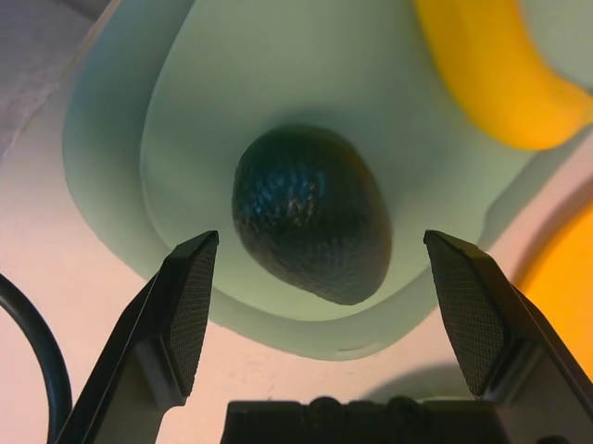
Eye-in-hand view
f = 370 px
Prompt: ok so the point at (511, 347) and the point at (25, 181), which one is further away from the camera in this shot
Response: point at (25, 181)

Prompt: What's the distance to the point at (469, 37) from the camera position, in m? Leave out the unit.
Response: 0.147

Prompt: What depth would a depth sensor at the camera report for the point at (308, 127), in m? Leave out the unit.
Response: 0.169

